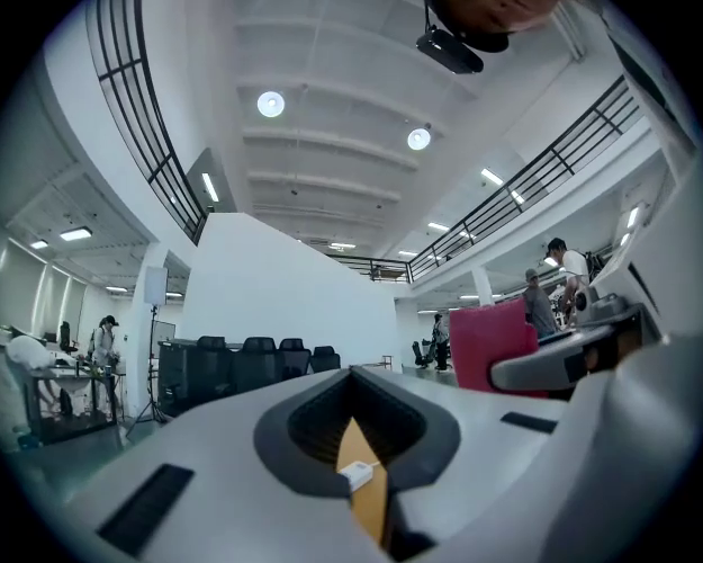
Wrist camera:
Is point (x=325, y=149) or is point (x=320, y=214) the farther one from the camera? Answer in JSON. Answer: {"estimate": "point (x=320, y=214)"}
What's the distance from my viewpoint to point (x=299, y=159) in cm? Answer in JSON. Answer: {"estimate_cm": 416}
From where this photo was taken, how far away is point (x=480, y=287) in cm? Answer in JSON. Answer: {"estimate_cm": 306}
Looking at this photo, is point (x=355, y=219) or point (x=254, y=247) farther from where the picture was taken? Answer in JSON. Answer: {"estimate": "point (x=355, y=219)"}
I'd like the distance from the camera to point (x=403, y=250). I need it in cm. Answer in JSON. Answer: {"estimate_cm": 814}
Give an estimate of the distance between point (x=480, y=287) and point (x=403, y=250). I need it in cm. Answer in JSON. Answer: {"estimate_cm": 534}
